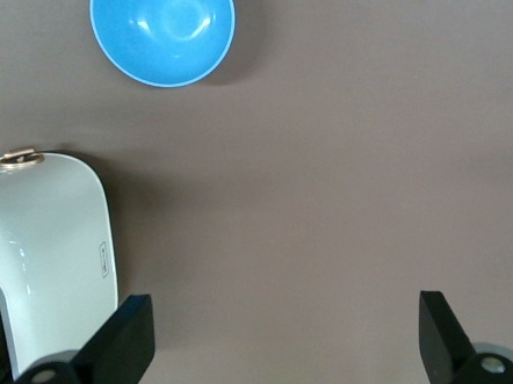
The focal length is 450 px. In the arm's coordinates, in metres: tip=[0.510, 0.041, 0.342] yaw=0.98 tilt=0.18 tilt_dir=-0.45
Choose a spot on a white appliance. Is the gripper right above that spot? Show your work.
White appliance: pixel (24, 253)
Where the gripper would land: (299, 105)
Error right in the picture ≈ -0.232 m
Error up in the picture ≈ -0.089 m
Picture right, in the arm's axes = (cos(yaw), sin(yaw)) = (cos(0.98), sin(0.98)) = (0.557, 0.830)
Picture up, in the arm's axes = (-sin(yaw), cos(yaw)) = (-0.830, 0.557)
Move = error right × picture right + error up × picture up = -0.232 × (0.557, 0.830) + (-0.089) × (-0.830, 0.557) = (-0.055, -0.242) m
Goal = tip + move = (0.510, 0.041) + (-0.055, -0.242) = (0.455, -0.201) m
Length of the move = √((-0.055)² + (-0.242)²) = 0.248 m
Lined up (within 0.02 m)? 0.248 ≥ 0.02, so no
